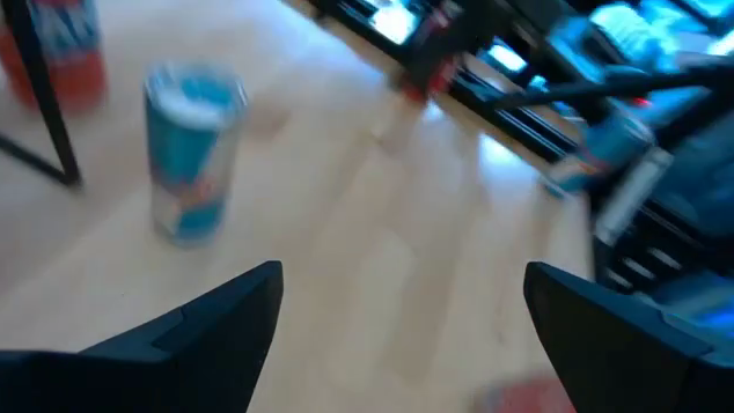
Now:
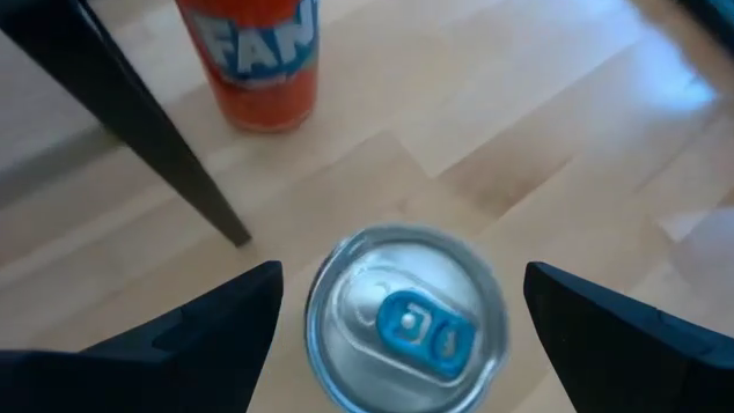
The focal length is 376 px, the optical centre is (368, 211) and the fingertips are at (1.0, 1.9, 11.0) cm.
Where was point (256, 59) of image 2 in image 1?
[58, 32]
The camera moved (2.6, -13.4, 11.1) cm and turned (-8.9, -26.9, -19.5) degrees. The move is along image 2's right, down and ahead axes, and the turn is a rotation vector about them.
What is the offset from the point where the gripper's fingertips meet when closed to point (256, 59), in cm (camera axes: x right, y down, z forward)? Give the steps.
Match in image 1: (58, 32)
Lens distortion: small
With the camera's turn undone = (58, 32) rotated by (8.9, 26.9, 19.5) degrees = (339, -60)
Parallax in y = -60 - 59 = -119 px
Pixels from centre = -60 - 211 = -271 px
Depth = (focal length * move down - pixels from centre * move ahead) / parallax = (376 * (-13.4) - (-271) * 11.1) / (-119) = (-5038.4 - (-3008.1)) / (-119) = -2030.3 / (-119) = 17.1 cm
Right of the camera = (x - centre x) * depth / focal length = (256 - 368) * 17.1 / 376 = -5.1 cm
Down from the camera = (y - centre y) * depth / focal length = (59 - 211) * 17.1 / 376 = -6.9 cm
Offset = (right, down, depth) - fingertips = (-5.1, -6.9, 17.1) - (1.0, 1.9, 11.0) = (-6.1, -8.8, 6.1) cm
Would closing now pinch that exact spot? no
